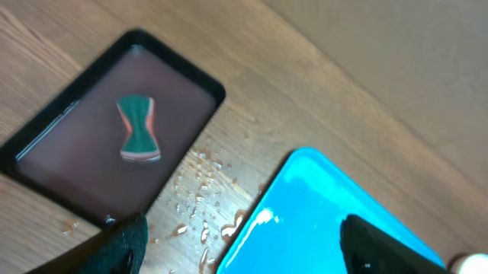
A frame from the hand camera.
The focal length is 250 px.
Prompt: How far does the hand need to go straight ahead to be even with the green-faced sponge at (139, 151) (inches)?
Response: 9.2in

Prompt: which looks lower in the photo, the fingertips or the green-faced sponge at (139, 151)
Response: the fingertips

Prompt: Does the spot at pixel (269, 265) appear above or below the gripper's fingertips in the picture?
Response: below

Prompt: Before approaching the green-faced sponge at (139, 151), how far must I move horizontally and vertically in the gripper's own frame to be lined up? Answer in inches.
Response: left by 5.8in / down by 3.9in

